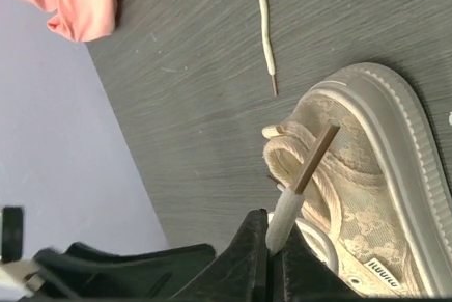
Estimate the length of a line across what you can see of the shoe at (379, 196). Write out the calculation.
Physical size ≈ 8.6 cm
Edges: (310, 223), (441, 172)
Size in the image = √((441 - 310)² + (223 - 172)²) = 141 px
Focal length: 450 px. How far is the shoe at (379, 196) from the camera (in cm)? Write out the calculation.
Depth = focal length · physical size / size in the image = 450 · 8.6 / 141 = 27.4 cm
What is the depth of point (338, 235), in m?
0.26
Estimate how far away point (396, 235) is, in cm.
25.5
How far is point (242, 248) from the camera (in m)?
0.11
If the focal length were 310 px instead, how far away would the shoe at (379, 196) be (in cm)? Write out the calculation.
Depth = focal length · physical size / size in the image = 310 · 8.6 / 141 = 18.9 cm
